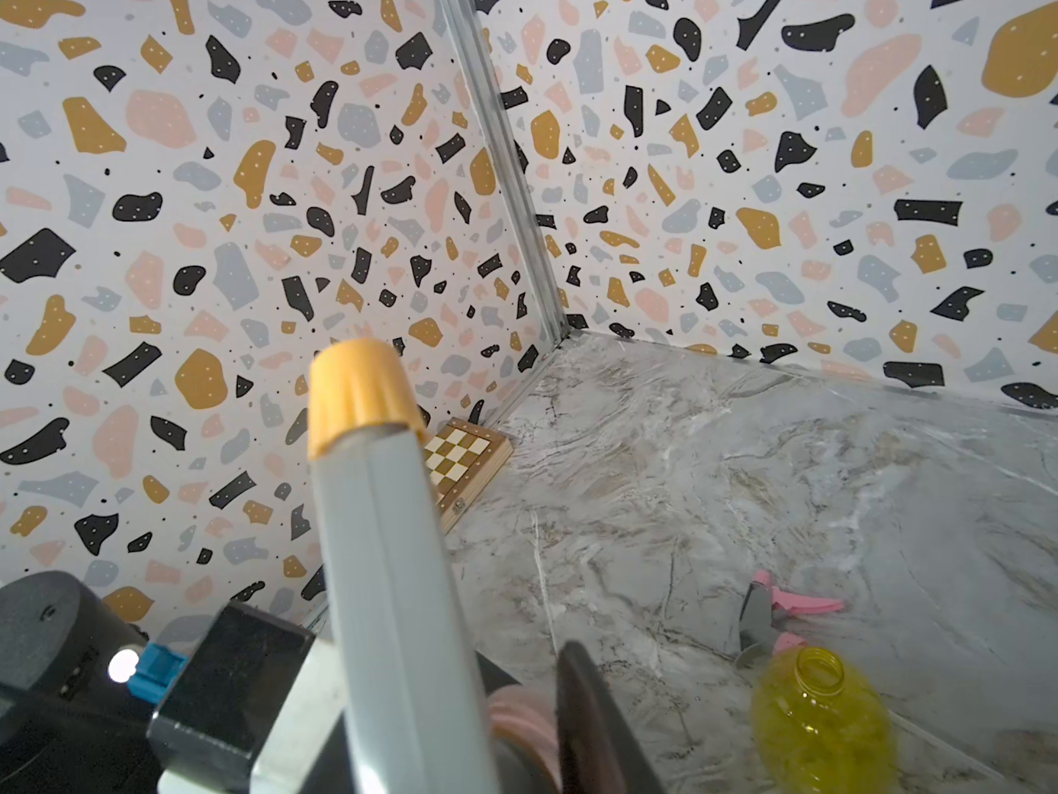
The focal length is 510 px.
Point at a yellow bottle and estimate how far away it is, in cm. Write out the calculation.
Pixel: (818, 714)
Endpoints: (765, 763), (883, 704)
Size in the image = √((883 − 765)² + (763 − 704)²) = 132 px
Physical size ≈ 9.2 cm
Depth = focal length × physical size / size in the image = 510 × 9.2 / 132 = 35.5 cm
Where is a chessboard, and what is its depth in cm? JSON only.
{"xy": [467, 453], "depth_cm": 75.7}
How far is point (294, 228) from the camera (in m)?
0.646
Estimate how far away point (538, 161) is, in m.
0.802
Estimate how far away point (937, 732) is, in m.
0.378
